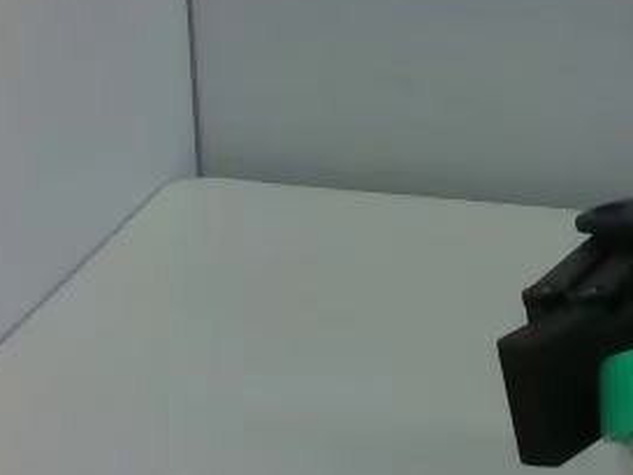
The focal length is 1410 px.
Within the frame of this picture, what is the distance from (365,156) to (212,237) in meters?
0.120

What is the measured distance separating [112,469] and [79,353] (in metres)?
0.097

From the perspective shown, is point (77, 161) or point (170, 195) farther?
point (170, 195)

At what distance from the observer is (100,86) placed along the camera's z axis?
716 millimetres

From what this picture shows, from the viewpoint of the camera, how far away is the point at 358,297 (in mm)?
689

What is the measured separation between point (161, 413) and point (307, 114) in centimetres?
28.4

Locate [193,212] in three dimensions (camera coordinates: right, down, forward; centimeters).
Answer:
(-6.8, -1.4, 78.6)

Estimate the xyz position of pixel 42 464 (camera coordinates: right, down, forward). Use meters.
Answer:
(-0.106, 0.089, 0.553)

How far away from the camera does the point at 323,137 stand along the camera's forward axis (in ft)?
2.718

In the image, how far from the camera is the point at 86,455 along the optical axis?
0.560 meters

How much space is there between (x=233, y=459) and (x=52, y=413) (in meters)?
0.085

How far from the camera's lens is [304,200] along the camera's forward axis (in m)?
0.805

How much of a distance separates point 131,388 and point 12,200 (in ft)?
0.341

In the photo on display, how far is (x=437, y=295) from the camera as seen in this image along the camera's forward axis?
692 millimetres

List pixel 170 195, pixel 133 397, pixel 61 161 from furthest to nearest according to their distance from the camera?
pixel 170 195, pixel 61 161, pixel 133 397

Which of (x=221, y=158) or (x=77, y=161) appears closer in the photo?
(x=77, y=161)

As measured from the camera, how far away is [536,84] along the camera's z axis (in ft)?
2.571

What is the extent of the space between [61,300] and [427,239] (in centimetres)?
19.7

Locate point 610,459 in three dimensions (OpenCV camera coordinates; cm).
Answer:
(11.7, 8.9, 55.5)

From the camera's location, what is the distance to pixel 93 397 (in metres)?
0.602

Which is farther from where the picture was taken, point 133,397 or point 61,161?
point 61,161

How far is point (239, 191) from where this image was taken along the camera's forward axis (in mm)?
815

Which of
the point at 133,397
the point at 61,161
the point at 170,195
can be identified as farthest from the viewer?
the point at 170,195
